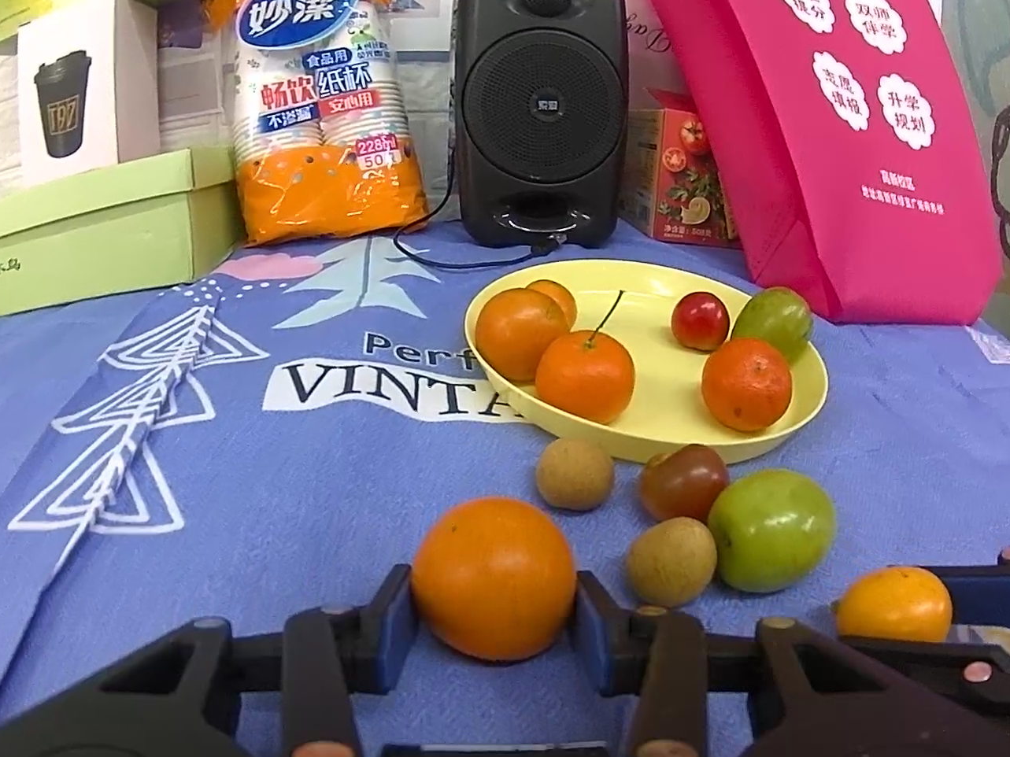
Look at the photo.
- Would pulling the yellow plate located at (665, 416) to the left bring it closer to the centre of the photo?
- yes
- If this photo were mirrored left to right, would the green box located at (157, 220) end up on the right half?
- yes
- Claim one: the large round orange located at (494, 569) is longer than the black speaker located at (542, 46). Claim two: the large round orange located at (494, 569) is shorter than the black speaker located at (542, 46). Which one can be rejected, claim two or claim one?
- claim one
